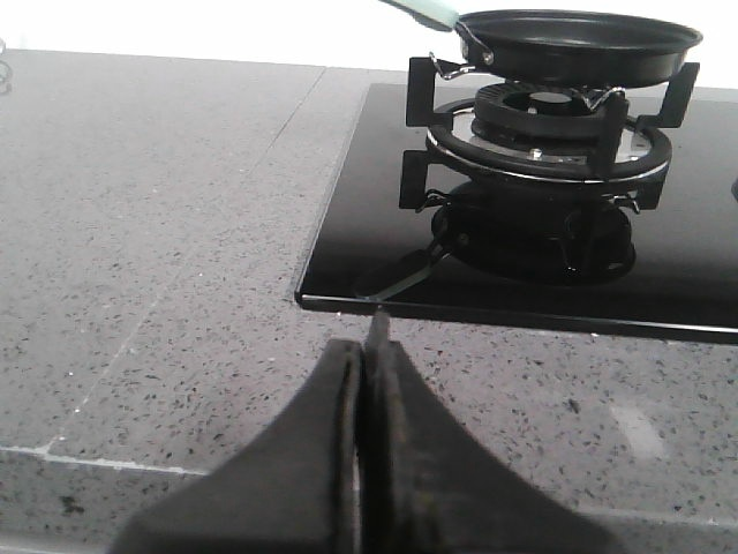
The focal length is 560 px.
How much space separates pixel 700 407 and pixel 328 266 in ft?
0.524

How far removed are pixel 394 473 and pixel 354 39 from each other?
0.673 metres

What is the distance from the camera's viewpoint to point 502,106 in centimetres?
40.0

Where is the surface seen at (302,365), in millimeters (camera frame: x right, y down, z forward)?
(-25, 43, 212)

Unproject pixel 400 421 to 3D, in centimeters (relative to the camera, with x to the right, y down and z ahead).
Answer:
(0.5, 2.6, 8.5)

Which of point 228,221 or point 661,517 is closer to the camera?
point 661,517

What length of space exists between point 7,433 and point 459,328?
16.4cm

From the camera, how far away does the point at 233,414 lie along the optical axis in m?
0.189

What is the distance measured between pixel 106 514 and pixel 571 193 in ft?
0.986

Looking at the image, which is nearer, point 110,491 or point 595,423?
point 110,491

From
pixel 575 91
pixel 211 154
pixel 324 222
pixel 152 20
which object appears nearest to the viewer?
pixel 324 222

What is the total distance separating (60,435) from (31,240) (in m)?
0.148

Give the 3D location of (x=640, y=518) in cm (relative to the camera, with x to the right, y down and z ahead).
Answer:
(7.6, 7.5, 16.1)

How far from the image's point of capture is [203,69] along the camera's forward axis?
2.137 ft

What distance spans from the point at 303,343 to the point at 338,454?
15.0cm

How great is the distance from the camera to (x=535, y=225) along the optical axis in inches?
12.37

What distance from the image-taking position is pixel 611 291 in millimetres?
258

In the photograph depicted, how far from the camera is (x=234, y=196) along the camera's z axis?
1.134ft

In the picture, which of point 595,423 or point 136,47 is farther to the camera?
point 136,47

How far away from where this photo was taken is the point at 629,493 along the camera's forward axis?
168mm

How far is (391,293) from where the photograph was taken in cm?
24.9

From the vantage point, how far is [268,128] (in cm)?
47.0

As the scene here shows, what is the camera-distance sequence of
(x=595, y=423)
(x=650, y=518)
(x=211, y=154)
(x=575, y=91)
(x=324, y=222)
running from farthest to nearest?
(x=211, y=154) → (x=575, y=91) → (x=324, y=222) → (x=595, y=423) → (x=650, y=518)
